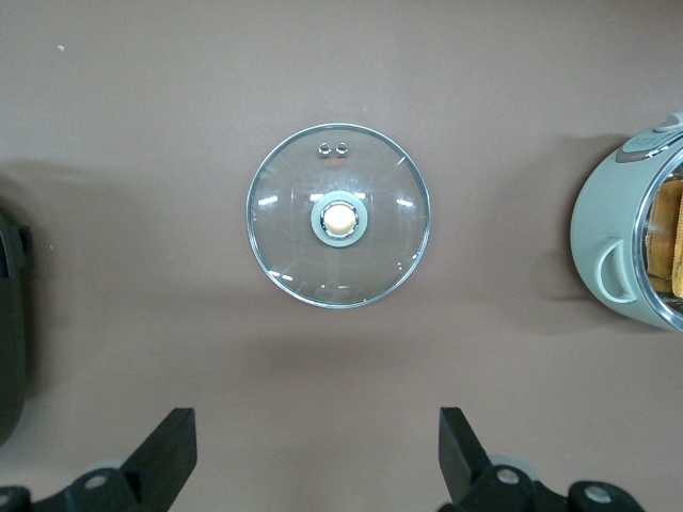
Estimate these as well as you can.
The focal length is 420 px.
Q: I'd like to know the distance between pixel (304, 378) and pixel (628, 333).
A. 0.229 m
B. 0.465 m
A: B. 0.465 m
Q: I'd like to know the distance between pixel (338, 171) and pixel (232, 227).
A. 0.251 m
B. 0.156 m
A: B. 0.156 m
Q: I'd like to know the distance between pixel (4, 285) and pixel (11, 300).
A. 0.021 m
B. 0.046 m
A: A. 0.021 m
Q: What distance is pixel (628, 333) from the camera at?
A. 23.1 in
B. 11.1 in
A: A. 23.1 in
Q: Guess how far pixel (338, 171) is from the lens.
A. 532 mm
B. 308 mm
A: A. 532 mm
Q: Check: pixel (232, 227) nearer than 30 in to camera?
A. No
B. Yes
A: B. Yes
